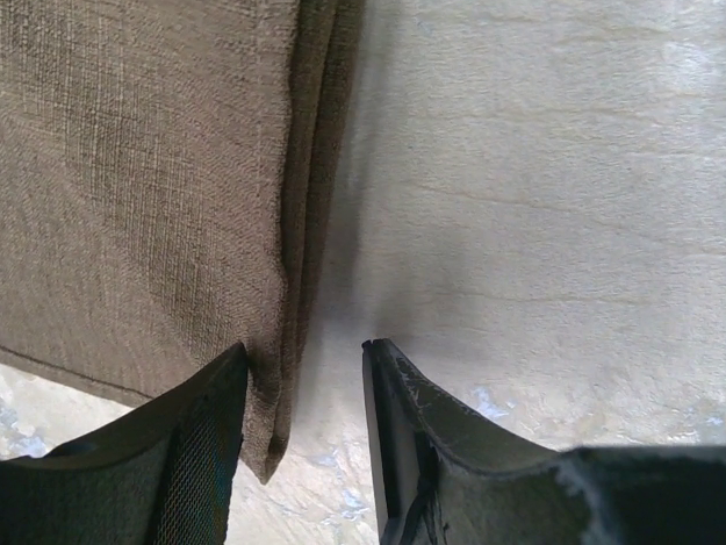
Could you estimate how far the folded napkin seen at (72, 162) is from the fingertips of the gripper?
3.5in

